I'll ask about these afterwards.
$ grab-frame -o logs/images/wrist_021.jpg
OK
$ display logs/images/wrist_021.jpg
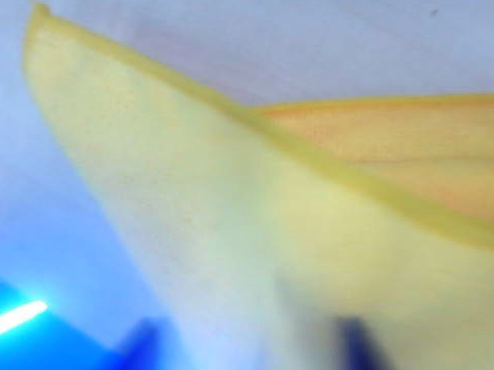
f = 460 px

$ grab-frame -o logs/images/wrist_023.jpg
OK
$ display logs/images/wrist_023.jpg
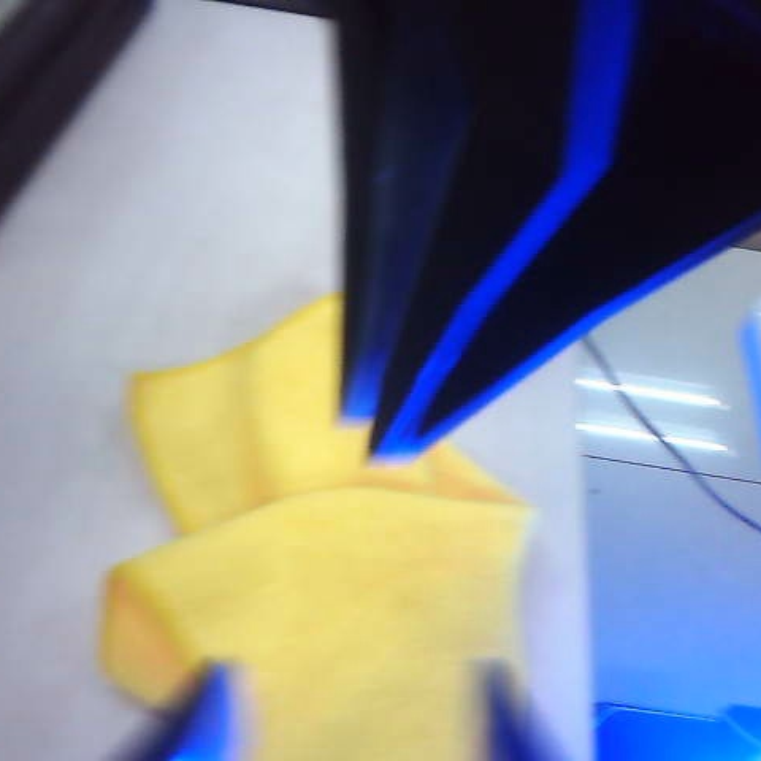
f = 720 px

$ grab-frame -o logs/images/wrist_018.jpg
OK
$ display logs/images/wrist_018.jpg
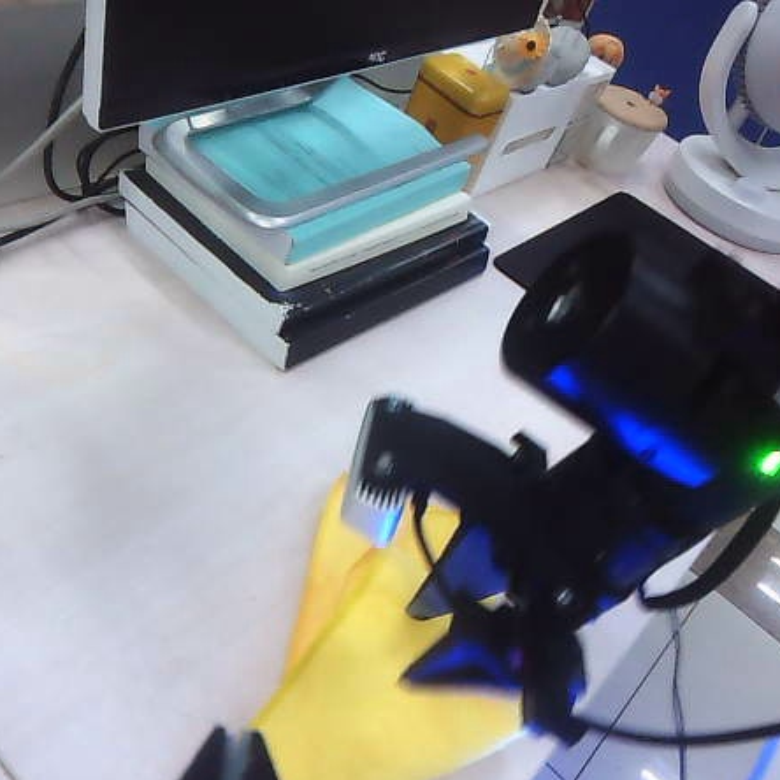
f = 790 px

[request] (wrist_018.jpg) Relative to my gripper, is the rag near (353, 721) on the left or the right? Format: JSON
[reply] {"value": "right"}
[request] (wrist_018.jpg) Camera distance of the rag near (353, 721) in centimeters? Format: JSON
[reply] {"value_cm": 43.2}
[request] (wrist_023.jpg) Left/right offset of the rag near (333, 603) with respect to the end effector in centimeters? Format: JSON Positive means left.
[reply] {"left_cm": 2.5}
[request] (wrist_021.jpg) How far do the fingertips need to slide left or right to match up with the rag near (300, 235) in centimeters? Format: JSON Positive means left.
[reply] {"left_cm": -0.9}
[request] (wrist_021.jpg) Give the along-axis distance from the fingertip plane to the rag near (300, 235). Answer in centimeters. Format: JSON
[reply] {"value_cm": 7.2}
